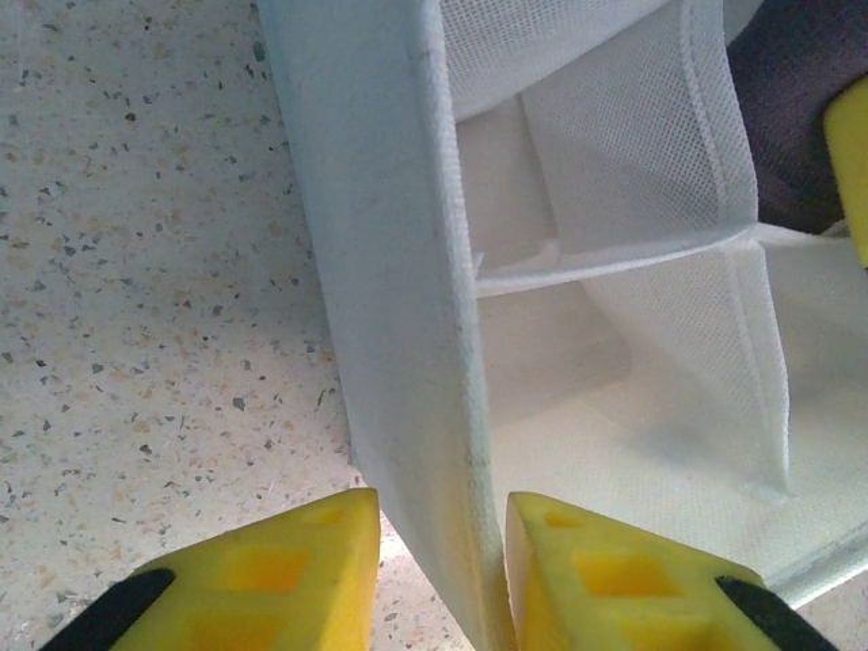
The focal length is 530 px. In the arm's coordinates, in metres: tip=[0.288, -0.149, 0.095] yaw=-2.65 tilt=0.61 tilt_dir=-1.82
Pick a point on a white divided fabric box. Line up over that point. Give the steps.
White divided fabric box: pixel (571, 319)
Where the gripper would land: (441, 518)
Error right in the image ≈ 0.094 m
Error up in the image ≈ 0.032 m
Image right, in the arm's axes = (cos(yaw), sin(yaw)) = (cos(-2.65), sin(-2.65)) = (-0.882, -0.472)
Image up, in the arm's axes = (-sin(yaw), cos(yaw)) = (0.472, -0.882)
Move = error right · image right + error up · image up = 0.094 · (-0.882, -0.472) + 0.032 · (0.472, -0.882) = (-0.068, -0.073) m
Goal = tip + move = (0.288, -0.149) + (-0.068, -0.073) = (0.220, -0.222) m
Distance to move = √((-0.068)² + (-0.073)²) = 0.100 m
Lined up to begin with (within 0.02 m)? 0.100 ≥ 0.02, so no
